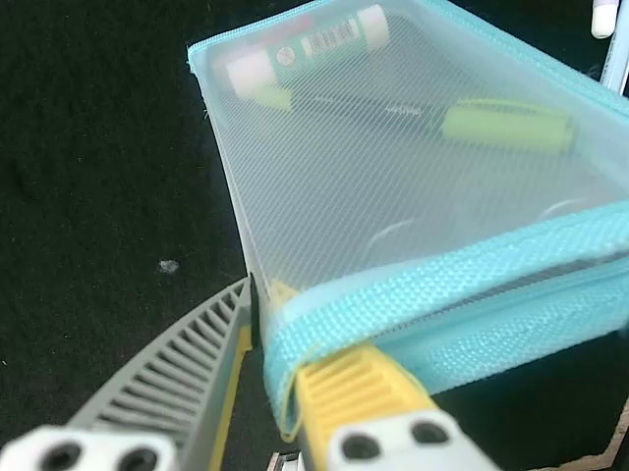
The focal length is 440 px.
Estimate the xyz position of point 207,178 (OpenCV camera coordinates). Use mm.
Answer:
(-72, -41, 300)

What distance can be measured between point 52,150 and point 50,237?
63 mm

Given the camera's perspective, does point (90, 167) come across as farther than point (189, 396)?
Yes

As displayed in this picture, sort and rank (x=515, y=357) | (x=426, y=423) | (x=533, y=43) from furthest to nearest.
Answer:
(x=533, y=43)
(x=515, y=357)
(x=426, y=423)

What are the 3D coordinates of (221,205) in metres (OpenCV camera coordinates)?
(-0.062, -0.022, 0.298)

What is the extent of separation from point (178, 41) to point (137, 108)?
0.178ft

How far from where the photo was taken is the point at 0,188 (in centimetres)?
32.5

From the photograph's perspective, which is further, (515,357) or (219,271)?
(219,271)

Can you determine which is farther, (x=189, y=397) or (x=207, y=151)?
(x=207, y=151)

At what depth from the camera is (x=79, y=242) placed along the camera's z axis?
31.4 centimetres

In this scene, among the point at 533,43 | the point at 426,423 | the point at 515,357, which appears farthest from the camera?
the point at 533,43

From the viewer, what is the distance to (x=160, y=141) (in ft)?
1.01

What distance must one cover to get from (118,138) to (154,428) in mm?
274

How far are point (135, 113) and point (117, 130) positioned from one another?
0.057 feet

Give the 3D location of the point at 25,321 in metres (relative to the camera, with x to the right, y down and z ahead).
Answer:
(-0.207, 0.059, 0.319)

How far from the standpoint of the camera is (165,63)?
0.31 m

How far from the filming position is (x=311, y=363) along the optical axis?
0.333 ft

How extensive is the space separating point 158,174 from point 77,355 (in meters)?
0.14

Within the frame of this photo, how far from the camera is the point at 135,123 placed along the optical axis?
31.0cm

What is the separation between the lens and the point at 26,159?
32.3 cm

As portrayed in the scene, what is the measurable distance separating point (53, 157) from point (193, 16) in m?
0.14

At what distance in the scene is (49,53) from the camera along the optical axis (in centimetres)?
32.3

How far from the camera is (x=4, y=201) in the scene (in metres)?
0.33
